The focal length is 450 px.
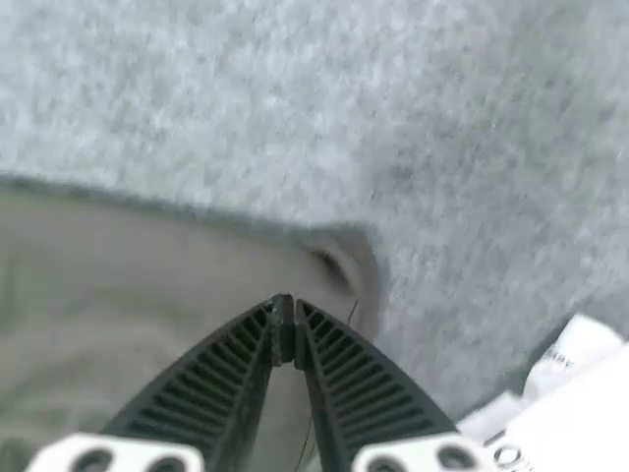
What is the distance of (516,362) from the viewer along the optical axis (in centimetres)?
21.7

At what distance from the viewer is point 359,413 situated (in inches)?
3.42

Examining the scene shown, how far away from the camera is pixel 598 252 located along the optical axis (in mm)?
207

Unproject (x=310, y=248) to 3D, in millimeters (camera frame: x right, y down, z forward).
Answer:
(0, 7, 199)

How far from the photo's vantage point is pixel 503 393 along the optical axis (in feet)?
0.720

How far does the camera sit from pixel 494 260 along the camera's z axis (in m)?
0.205

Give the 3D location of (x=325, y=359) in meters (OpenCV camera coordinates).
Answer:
(0.004, 0.030, 0.106)

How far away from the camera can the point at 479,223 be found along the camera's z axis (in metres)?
0.200

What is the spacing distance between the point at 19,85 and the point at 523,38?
205mm

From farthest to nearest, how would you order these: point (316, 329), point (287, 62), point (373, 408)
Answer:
point (287, 62), point (316, 329), point (373, 408)

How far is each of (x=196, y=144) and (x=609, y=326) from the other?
8.31 inches

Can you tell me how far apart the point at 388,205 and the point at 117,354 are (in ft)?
0.461

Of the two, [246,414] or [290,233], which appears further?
[290,233]

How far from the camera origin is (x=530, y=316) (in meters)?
0.212

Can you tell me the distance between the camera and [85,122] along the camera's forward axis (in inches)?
7.22

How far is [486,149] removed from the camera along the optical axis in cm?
19.3

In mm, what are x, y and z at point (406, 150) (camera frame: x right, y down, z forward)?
(41, -35, 191)

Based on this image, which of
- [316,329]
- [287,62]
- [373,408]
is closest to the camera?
[373,408]

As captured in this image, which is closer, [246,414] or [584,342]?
[246,414]

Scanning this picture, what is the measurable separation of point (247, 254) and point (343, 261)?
0.142 ft

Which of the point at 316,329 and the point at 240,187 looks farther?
the point at 240,187

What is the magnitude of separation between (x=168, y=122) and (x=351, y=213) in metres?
0.086

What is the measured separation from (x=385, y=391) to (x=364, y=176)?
0.381 feet
